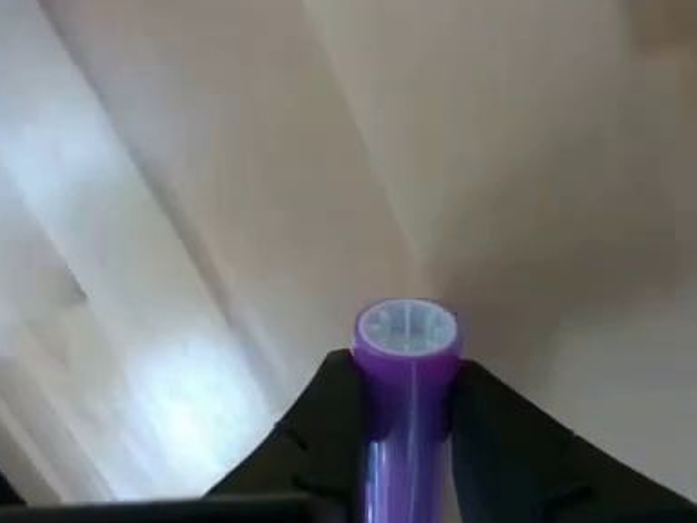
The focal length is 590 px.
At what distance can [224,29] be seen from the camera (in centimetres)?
8.6

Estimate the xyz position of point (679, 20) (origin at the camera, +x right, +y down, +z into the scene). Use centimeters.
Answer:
(3.7, -2.7, 6.6)

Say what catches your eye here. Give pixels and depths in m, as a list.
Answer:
- purple marker (400, 402): 0.086 m

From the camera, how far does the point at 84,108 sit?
0.329 feet

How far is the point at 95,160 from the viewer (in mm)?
104

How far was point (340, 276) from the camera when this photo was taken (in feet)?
0.310

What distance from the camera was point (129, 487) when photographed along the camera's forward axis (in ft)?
0.510

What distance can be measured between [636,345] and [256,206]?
0.060m

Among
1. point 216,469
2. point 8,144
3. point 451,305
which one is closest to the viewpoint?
point 451,305

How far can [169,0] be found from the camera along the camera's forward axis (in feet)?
0.286

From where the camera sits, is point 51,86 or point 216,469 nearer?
point 51,86

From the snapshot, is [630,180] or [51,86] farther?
[51,86]

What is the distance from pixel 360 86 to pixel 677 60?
39 millimetres

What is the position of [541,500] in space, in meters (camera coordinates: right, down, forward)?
(0.020, 0.025, 0.060)

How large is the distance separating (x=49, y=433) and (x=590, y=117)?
0.509ft

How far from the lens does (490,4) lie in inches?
2.83

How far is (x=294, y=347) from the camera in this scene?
0.348 ft
